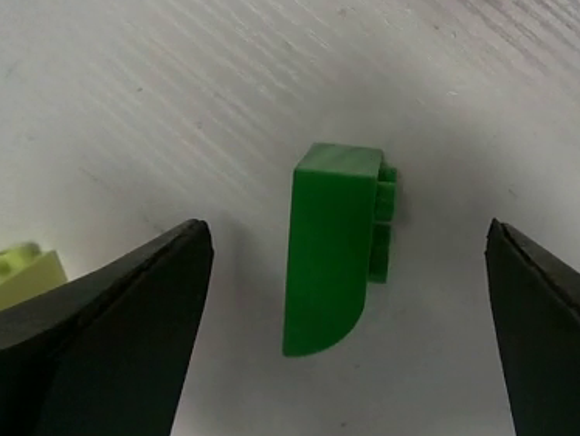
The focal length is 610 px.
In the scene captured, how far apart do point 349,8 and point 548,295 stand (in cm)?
9.2

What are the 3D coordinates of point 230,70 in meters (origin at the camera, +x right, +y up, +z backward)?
(-0.016, 0.040, -0.165)

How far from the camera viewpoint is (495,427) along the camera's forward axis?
184mm

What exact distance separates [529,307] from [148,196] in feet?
0.37

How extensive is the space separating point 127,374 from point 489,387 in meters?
0.11

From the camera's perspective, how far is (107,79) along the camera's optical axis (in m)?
0.17

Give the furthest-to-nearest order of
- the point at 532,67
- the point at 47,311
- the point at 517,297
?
1. the point at 532,67
2. the point at 517,297
3. the point at 47,311

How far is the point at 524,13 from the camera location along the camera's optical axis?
146mm

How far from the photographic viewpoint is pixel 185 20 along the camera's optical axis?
0.537 feet

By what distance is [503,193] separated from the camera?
16.1cm

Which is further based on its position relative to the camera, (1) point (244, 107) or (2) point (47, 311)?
(1) point (244, 107)

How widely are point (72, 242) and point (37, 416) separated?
0.379 feet

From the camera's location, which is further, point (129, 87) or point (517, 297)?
point (129, 87)

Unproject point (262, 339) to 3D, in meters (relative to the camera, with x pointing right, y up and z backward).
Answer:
(-0.008, -0.036, -0.189)

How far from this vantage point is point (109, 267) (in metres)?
0.12

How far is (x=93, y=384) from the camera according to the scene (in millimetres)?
97

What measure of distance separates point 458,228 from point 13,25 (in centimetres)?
13.5

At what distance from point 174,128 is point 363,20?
6.0 cm

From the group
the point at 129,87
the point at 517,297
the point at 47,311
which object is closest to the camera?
the point at 47,311

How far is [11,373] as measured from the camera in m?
0.08

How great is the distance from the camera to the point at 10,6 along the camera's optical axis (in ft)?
0.56

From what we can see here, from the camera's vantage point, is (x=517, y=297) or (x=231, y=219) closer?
(x=517, y=297)

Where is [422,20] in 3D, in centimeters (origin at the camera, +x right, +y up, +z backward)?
(3.4, 5.1, -15.1)
